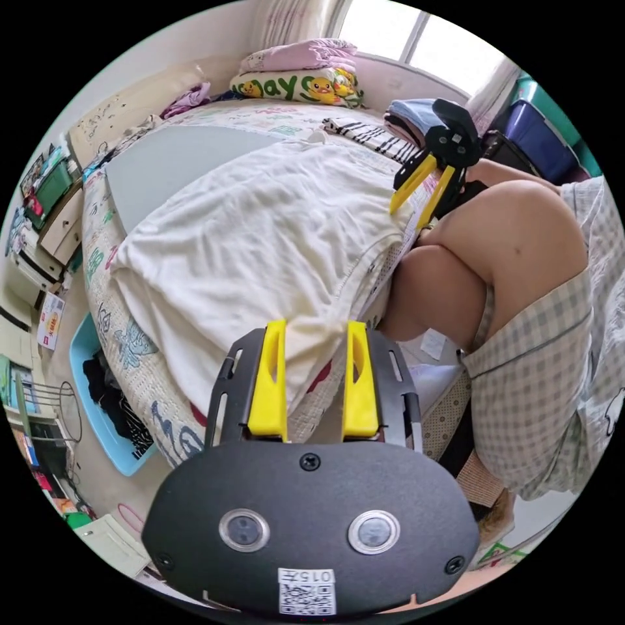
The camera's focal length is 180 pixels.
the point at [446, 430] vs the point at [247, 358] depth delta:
6.0 inches
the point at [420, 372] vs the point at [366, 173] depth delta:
6.3 inches
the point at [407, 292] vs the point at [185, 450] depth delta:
6.2 inches
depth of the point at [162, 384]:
5.8 inches
